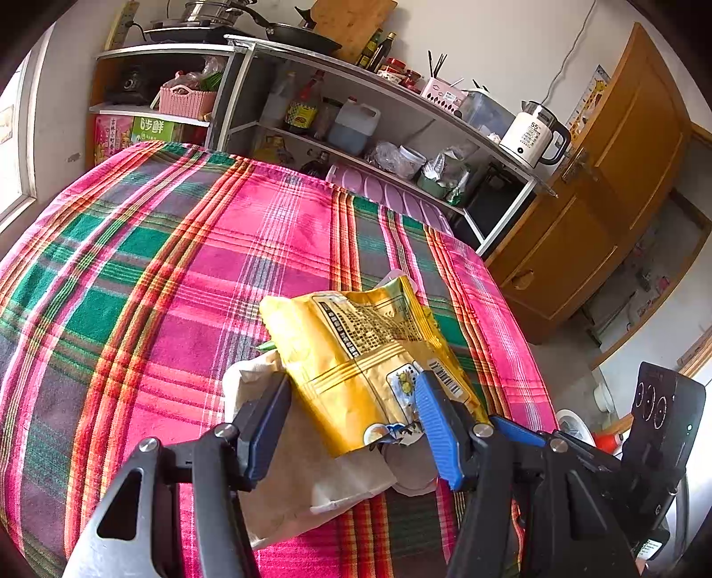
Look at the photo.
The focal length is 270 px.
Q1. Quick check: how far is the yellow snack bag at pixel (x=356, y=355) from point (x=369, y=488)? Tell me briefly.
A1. About 6.6 centimetres, straight-line.

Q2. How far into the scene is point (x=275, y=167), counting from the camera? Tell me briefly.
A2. Close to 32.7 centimetres.

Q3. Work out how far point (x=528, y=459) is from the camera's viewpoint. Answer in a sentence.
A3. I'd say 6.1 centimetres.

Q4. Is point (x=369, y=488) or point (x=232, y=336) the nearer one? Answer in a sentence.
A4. The closer one is point (x=369, y=488).

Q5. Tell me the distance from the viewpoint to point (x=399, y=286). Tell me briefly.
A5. Depth: 18.5 centimetres.

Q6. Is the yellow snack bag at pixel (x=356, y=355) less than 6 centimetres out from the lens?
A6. nope

